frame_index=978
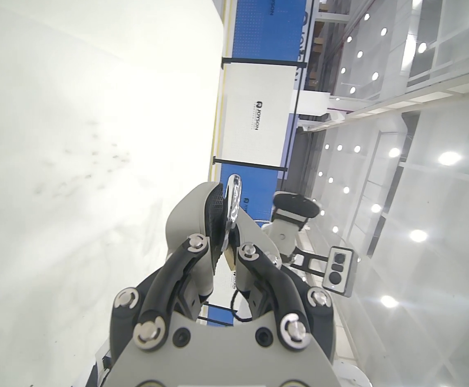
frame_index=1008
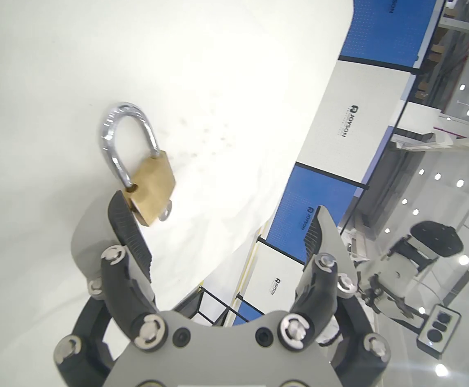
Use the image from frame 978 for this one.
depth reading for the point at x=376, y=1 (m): 8.97
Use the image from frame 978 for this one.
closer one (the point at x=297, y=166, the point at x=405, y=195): point at x=405, y=195
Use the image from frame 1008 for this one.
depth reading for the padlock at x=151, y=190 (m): 0.14
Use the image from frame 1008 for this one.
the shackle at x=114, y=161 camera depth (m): 0.11
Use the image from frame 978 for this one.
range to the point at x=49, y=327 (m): 0.18
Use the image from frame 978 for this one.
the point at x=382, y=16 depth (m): 8.65
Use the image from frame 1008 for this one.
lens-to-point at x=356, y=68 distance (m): 2.47
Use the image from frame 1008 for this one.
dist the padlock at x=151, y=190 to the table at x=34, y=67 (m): 0.08
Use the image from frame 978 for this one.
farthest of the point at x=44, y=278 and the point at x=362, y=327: point at x=362, y=327
